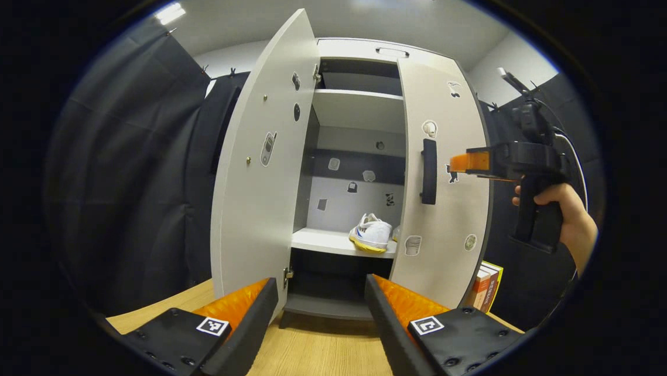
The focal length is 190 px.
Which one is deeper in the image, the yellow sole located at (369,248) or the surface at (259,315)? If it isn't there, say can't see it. The yellow sole located at (369,248)
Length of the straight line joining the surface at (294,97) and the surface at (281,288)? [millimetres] 456 mm
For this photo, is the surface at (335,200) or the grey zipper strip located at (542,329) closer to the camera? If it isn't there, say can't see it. can't see it
